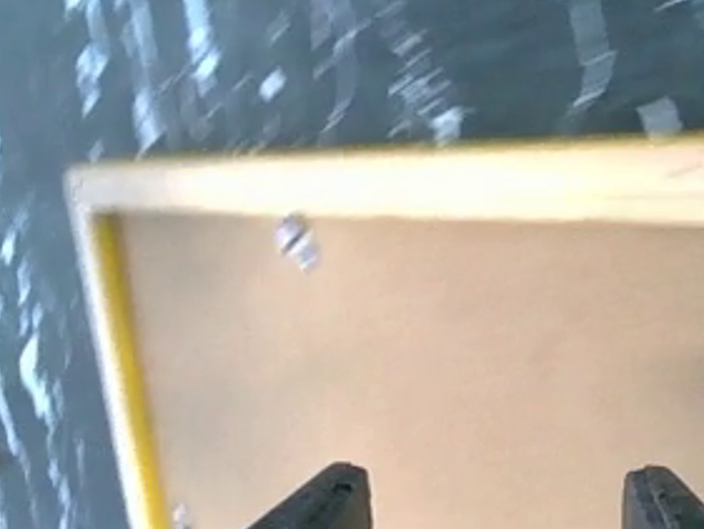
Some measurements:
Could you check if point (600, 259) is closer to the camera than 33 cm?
Yep
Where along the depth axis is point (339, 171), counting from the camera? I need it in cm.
30 cm.
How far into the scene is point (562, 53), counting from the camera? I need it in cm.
I'd estimate 24 cm.
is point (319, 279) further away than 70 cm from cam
Nope
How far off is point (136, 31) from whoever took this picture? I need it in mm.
393 mm or so.
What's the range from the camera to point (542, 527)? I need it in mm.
Somewhere near 261 mm.
